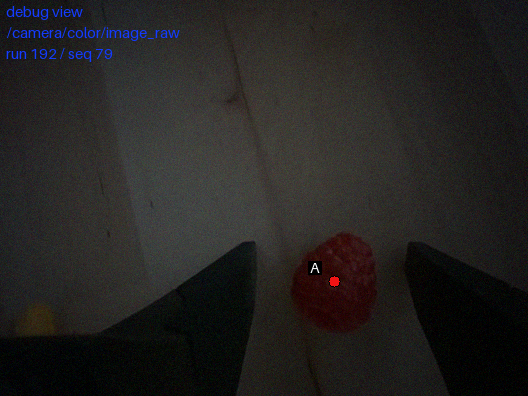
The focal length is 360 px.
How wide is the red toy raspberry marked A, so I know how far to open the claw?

0.9 inches

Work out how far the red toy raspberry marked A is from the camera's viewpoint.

3.8 inches

